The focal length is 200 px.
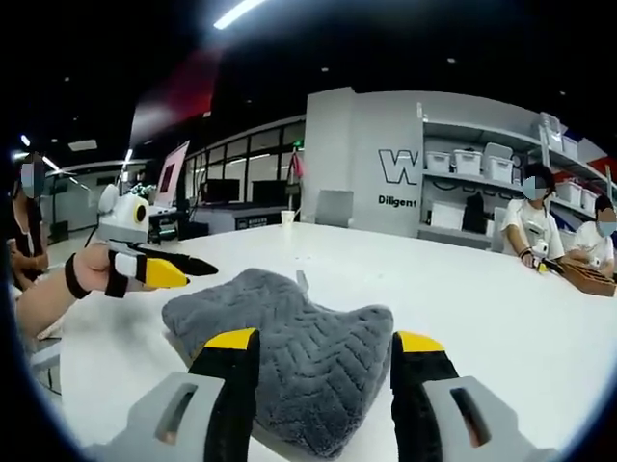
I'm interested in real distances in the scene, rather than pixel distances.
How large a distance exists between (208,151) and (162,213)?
560.5 centimetres

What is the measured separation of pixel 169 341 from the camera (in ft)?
0.60

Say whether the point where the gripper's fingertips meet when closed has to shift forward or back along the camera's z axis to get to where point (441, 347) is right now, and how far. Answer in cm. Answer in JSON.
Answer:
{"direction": "back", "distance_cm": 5.2}

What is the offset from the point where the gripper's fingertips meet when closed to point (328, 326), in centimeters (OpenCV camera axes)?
(-0.2, 3.2, 6.5)

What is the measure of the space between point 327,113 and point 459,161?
73.92 inches

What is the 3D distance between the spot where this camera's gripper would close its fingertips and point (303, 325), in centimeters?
7.3

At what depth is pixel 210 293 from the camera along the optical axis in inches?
9.60

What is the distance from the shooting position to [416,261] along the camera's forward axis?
573 millimetres

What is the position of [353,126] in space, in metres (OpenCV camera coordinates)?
(0.468, -1.566, 2.471)

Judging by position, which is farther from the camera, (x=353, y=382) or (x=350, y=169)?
(x=350, y=169)

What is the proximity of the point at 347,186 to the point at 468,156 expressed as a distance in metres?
1.56

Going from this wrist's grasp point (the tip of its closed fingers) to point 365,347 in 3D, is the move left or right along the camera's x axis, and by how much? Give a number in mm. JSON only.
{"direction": "right", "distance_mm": 26}

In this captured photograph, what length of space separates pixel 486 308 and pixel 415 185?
7.888 feet

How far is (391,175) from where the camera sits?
2.47 meters

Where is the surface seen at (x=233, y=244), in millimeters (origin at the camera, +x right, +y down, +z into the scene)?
(-294, 17, 659)

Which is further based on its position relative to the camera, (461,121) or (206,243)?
(461,121)

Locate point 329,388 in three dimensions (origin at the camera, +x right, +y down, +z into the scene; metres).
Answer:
(0.006, 0.097, 0.107)

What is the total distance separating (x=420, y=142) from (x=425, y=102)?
1.06 metres

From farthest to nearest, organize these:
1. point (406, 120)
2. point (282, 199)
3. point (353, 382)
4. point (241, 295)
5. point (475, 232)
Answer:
point (282, 199) > point (406, 120) > point (475, 232) > point (241, 295) > point (353, 382)

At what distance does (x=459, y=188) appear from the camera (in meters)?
2.04

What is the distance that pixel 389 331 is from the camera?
6.80 inches

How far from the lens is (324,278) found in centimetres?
43.2

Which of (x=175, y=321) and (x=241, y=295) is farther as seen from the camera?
(x=241, y=295)

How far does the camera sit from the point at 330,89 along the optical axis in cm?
238.9

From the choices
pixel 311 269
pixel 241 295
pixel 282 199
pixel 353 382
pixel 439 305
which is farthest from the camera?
pixel 282 199

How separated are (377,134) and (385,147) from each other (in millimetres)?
226

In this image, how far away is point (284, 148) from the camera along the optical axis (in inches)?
149.84
